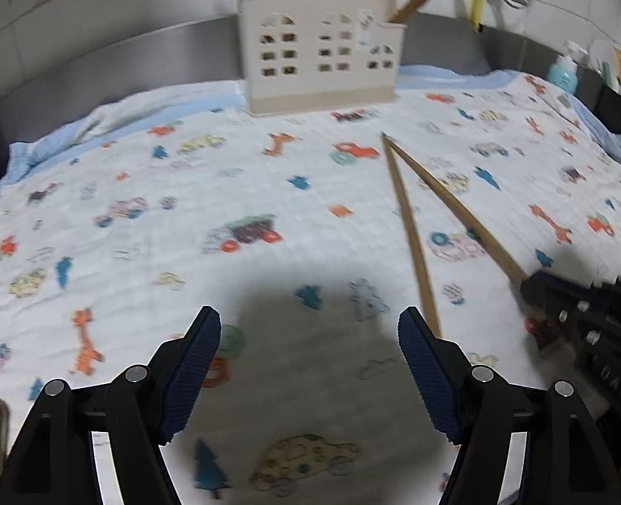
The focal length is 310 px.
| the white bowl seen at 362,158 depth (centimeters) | not in frame |
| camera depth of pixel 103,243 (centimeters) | 20 |
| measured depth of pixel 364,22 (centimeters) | 26 |
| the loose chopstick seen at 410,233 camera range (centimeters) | 21 |
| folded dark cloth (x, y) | no folded dark cloth in view |
